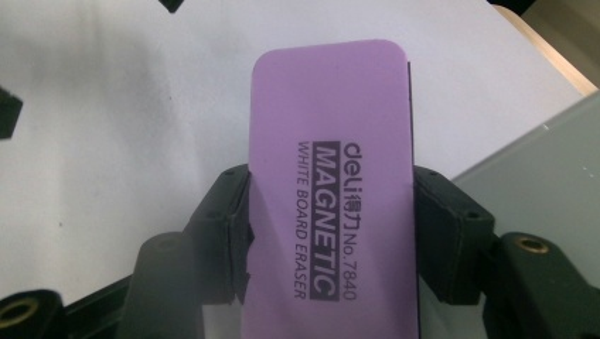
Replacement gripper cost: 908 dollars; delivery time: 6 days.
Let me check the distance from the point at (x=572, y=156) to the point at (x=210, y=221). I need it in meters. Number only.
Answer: 0.087
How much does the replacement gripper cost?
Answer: The replacement gripper costs 908 dollars.
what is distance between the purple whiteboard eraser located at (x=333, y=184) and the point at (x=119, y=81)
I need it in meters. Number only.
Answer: 0.151
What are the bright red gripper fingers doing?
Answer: The gripper fingers are black, not bright red, and they are on either side of an eraser.
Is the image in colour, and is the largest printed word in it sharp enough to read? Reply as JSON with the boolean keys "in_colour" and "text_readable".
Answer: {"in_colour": true, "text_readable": true}
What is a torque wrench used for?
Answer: A torque wrench is used to tighten a nut or bolt to a set amount of turning force.
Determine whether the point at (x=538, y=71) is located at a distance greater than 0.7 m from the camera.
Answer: no
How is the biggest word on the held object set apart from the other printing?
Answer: It is in light letters on a dark rectangular band, while the other printing is dark on the plain surface.
